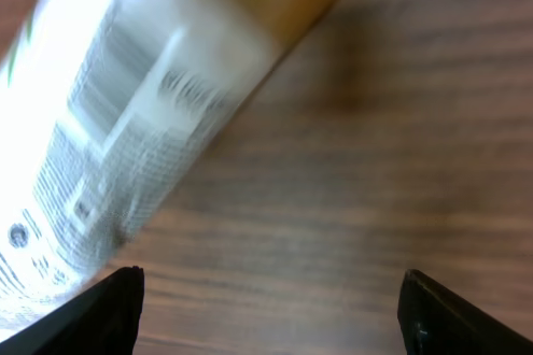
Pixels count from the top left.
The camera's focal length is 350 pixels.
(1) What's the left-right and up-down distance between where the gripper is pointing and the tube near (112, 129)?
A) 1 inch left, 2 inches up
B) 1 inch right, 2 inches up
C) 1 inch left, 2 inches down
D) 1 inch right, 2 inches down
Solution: A)
